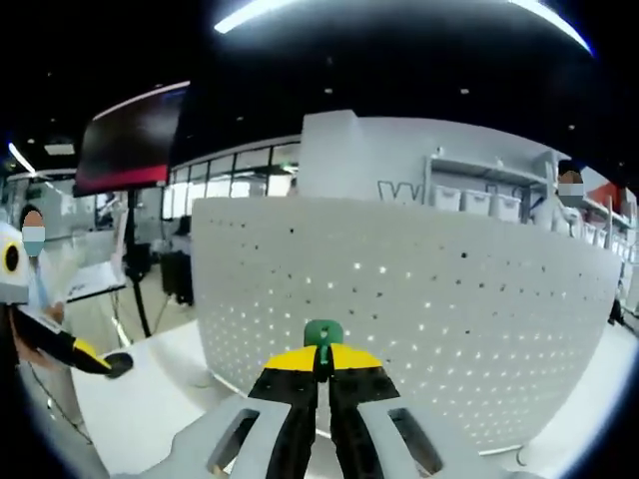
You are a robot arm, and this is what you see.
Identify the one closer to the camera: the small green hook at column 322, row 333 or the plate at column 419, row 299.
the small green hook
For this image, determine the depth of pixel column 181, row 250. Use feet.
7.5 ft
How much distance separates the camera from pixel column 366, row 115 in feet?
8.1 ft
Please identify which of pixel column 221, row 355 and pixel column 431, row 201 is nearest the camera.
pixel column 221, row 355
